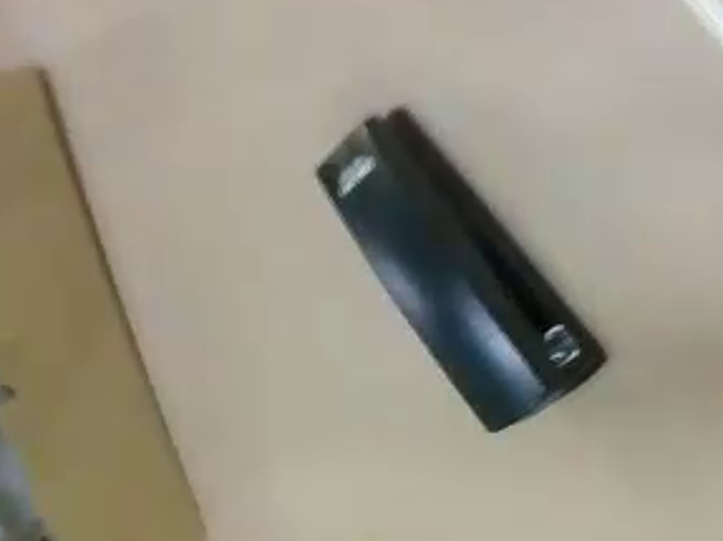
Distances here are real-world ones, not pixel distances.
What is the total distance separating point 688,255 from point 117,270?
252 mm

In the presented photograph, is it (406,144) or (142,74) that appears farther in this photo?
(142,74)

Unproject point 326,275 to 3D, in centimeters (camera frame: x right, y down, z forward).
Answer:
(-1.4, 0.2, 36.3)

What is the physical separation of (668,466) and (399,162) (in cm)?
14.8

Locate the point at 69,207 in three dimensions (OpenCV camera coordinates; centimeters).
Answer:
(-13.2, -3.0, 39.7)

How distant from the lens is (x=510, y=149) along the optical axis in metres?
0.32

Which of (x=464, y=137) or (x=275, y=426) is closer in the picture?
(x=464, y=137)

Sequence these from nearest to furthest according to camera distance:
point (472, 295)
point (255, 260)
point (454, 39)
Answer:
point (472, 295)
point (454, 39)
point (255, 260)

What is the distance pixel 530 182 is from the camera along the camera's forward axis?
0.32 meters

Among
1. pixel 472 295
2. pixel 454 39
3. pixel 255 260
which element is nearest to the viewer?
pixel 472 295

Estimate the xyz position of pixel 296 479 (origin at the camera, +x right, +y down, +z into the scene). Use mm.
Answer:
(-29, 92, 394)

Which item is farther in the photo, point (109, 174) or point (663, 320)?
point (109, 174)

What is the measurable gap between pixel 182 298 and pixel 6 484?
13.6 cm

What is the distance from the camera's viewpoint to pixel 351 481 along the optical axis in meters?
0.38

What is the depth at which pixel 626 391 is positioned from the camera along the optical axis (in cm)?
31.8

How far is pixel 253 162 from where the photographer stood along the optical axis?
366 millimetres

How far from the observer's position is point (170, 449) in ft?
1.38

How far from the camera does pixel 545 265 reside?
321 millimetres

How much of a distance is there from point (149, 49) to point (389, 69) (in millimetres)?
112

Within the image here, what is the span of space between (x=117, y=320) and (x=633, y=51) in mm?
254

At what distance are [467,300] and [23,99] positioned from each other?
0.23m

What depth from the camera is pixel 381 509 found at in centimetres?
37.7

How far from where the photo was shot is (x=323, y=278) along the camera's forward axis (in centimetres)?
36.3
